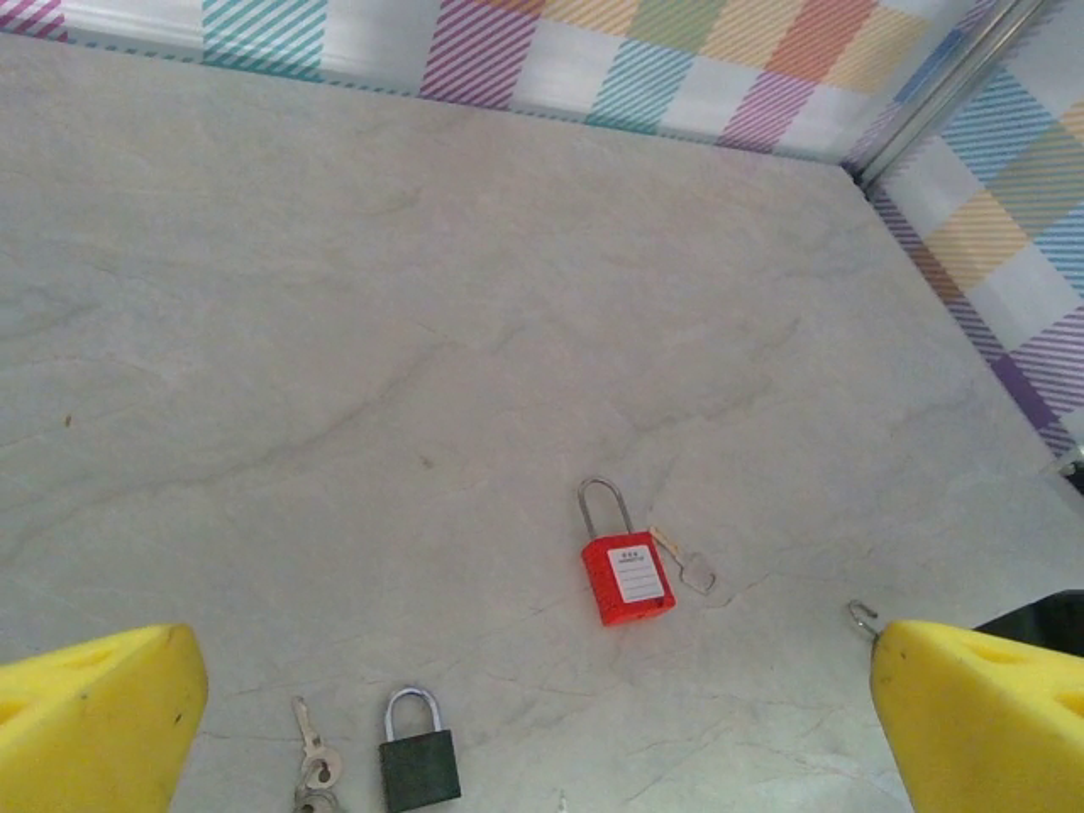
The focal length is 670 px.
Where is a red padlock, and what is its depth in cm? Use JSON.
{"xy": [625, 578], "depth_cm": 36.5}
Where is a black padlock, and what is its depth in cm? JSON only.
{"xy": [419, 766], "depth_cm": 28.7}
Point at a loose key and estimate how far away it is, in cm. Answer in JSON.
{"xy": [686, 563], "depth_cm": 41.0}
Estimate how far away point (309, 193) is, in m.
0.47
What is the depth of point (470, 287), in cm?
47.3
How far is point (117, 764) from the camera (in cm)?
7.6
